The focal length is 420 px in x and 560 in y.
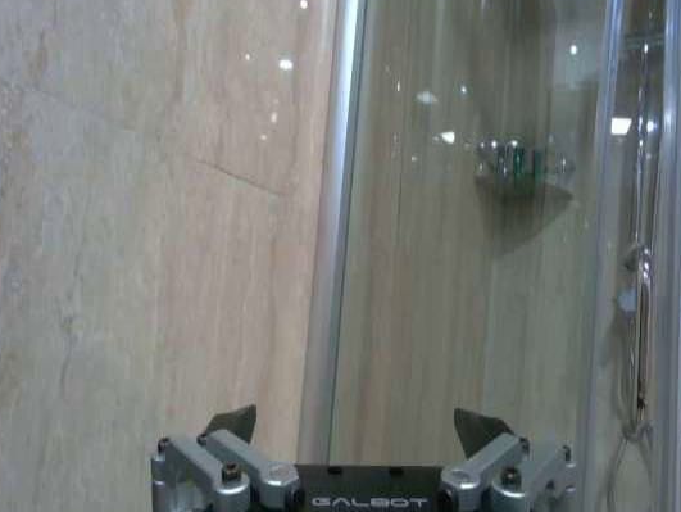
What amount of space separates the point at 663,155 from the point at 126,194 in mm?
584

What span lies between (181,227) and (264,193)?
0.443ft

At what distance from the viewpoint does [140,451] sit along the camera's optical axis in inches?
17.80

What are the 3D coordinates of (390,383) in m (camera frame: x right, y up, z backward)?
(0.070, -0.134, -0.581)

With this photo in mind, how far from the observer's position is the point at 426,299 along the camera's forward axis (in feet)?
1.880

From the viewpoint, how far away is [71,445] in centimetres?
39.9

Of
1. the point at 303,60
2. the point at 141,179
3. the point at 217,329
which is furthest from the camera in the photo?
the point at 303,60

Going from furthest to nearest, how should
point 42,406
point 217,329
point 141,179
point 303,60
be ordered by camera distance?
point 303,60 > point 217,329 > point 141,179 > point 42,406

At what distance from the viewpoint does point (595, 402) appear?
45.0cm

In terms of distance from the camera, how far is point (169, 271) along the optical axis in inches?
18.85

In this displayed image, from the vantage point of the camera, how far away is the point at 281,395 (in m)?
0.620

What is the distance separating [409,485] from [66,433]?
400mm

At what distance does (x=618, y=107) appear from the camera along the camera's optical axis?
483 millimetres

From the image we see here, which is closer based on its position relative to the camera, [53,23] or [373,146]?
[53,23]

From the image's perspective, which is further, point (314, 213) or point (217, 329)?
point (314, 213)

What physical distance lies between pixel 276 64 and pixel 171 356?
33.6cm

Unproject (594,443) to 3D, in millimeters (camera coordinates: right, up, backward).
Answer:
(274, -152, -443)

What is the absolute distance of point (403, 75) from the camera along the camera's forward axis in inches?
25.22

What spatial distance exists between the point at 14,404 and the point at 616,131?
25.69 inches

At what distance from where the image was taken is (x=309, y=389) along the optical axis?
64.3 centimetres

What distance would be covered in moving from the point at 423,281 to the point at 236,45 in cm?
34.3

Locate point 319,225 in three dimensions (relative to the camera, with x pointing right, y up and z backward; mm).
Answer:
(-34, 37, -674)

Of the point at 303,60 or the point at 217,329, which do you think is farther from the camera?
the point at 303,60
